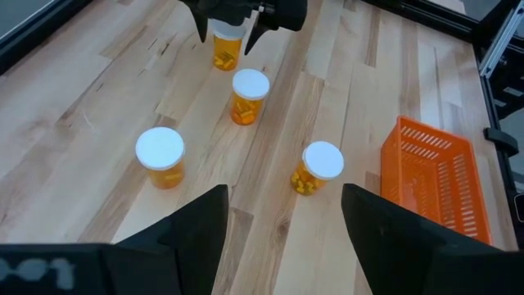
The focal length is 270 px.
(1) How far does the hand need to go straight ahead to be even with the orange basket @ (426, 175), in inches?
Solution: 10.3 in or so.
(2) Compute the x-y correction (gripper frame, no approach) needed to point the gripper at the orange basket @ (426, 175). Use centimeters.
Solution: Go 23.1 cm right and 11.5 cm down.
